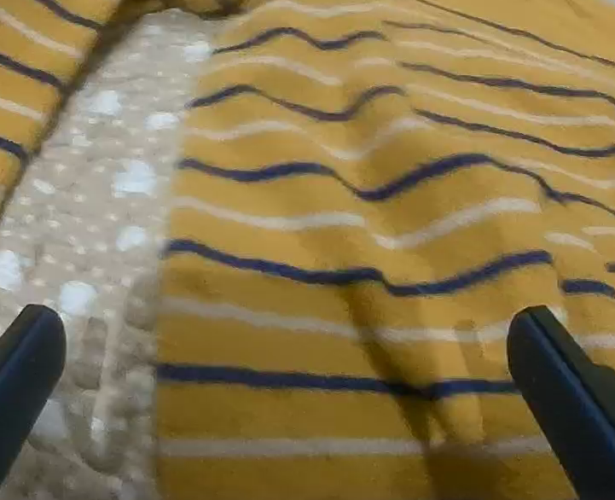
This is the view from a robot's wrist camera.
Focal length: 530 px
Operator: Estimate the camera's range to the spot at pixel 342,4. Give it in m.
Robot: 0.260 m.
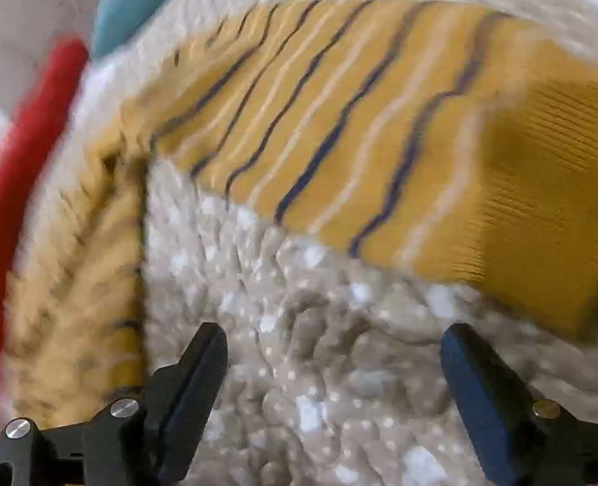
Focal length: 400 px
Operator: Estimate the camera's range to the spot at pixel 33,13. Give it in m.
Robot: 1.621 m.
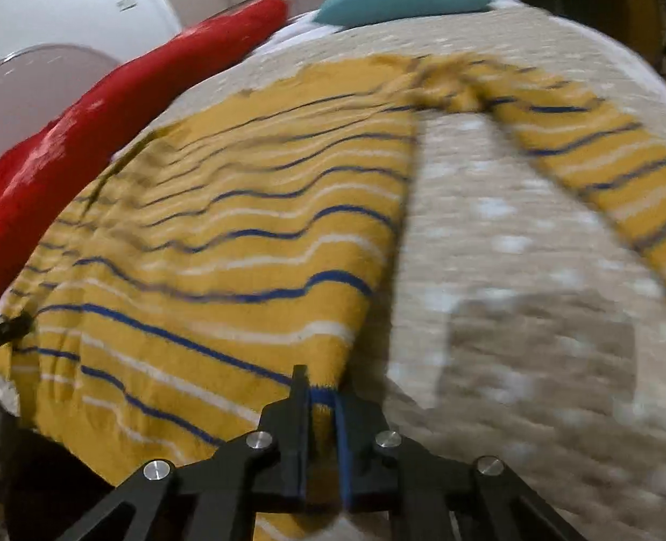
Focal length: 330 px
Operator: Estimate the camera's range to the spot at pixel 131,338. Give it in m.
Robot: 0.169 m.
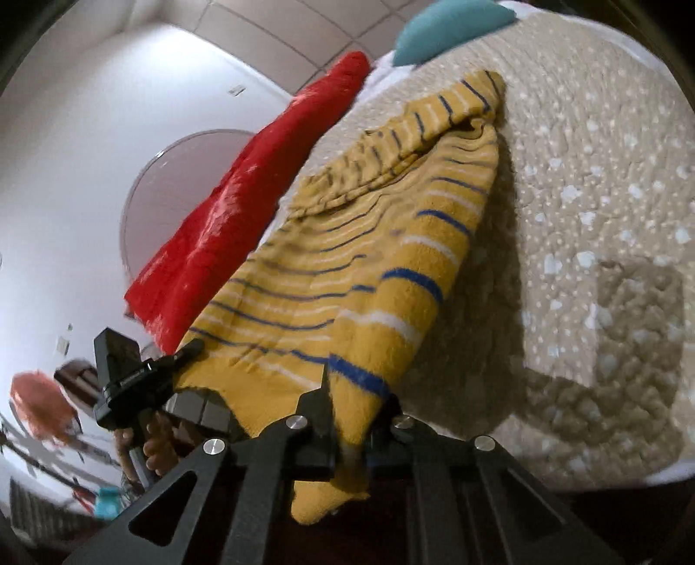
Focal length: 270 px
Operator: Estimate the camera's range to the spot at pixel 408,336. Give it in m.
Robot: 0.111 m.
